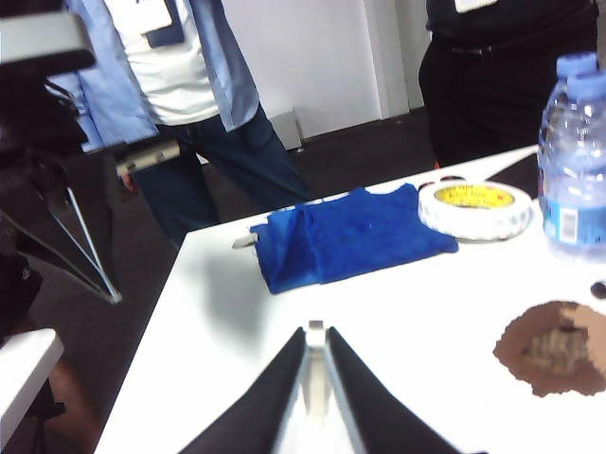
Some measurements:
What is the distance between the camera and the USB flash drive at [314, 333]? Round it. -> roughly 9 centimetres
Could you figure out which of pixel [574, 409] and pixel [76, 14] is farther away? -> pixel [574, 409]
Along the viewing direction, how far away is pixel [468, 250]? Round it. -> roughly 45 centimetres
Which sits in front relative to the camera, pixel [506, 75] or pixel [195, 225]? -> pixel [506, 75]
Taking 70 centimetres as the threshold, is pixel [236, 320] beyond it from the camera? (Y/N) -> N
please estimate depth for pixel [586, 161]
Round it. -> roughly 36 centimetres
Can you measure pixel [195, 225] to the USB flash drive at [314, 333]? Round it. -> roughly 109 centimetres
